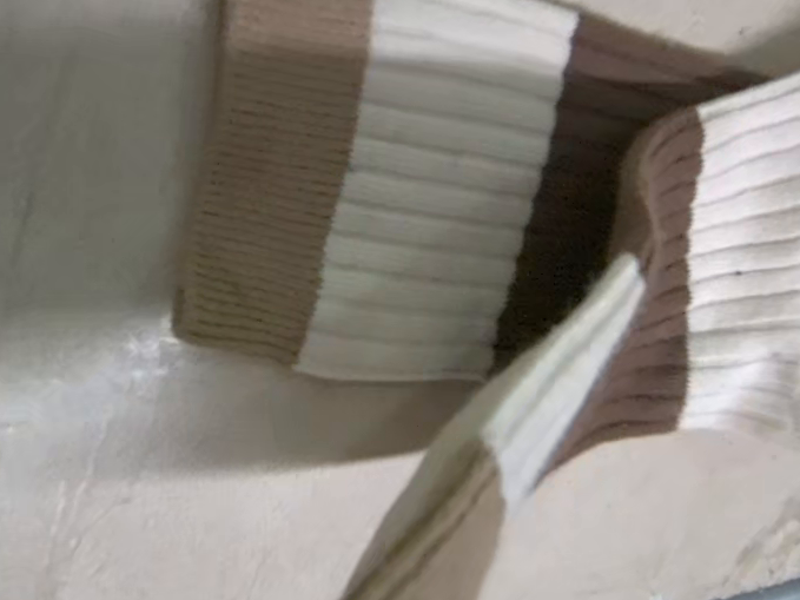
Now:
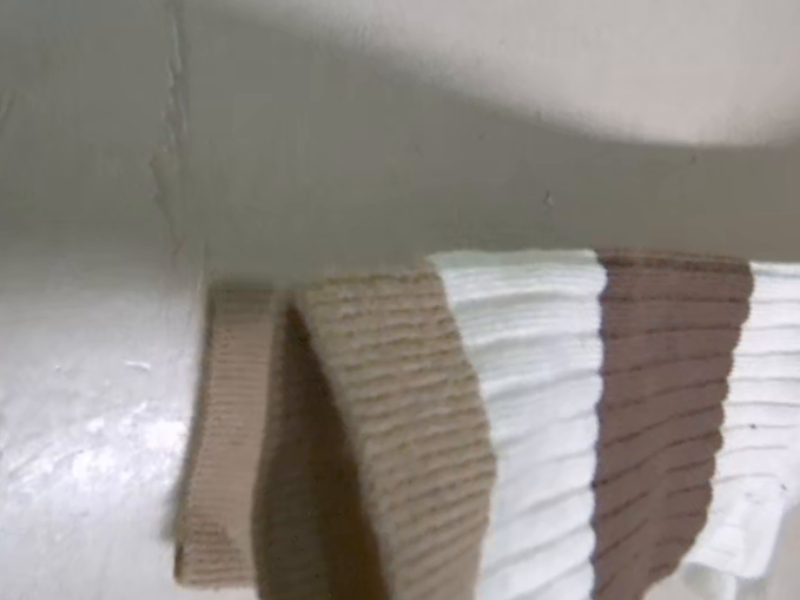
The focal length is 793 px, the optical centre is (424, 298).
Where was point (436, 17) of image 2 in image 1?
out of view
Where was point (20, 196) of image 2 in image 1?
out of view
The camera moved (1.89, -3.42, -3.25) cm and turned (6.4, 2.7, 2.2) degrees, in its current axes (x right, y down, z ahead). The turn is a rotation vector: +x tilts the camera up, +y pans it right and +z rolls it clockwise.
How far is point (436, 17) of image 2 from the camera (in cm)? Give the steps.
Match in image 1: out of view, so can't triangulate
Estimated depth ≈ 18.0 cm
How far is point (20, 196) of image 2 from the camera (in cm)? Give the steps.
Match in image 1: out of view, so can't triangulate
Estimated depth ≈ 15.2 cm
